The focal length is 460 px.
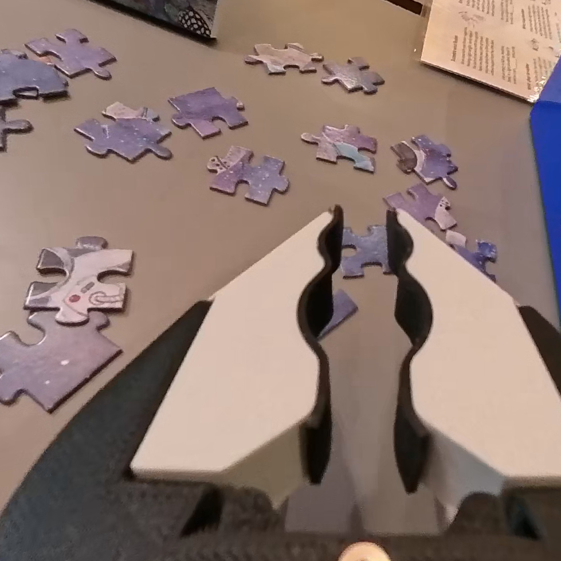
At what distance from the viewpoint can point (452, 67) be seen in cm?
29.9

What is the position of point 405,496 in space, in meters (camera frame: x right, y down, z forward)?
(0.045, 0.075, 0.160)

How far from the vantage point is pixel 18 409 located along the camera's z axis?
167 millimetres

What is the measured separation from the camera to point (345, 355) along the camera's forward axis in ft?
0.607

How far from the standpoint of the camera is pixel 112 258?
0.197 metres

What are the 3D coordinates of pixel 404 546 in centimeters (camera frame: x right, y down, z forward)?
(1.5, 3.0, 5.2)

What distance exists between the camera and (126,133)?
235mm

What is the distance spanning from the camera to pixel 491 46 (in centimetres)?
32.5

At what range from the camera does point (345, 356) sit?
7.27 inches

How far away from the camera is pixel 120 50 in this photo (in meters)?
0.267

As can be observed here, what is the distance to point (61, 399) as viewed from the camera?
0.169 meters
